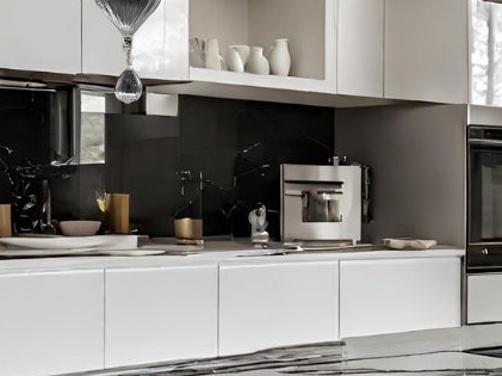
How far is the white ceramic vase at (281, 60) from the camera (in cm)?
485.9
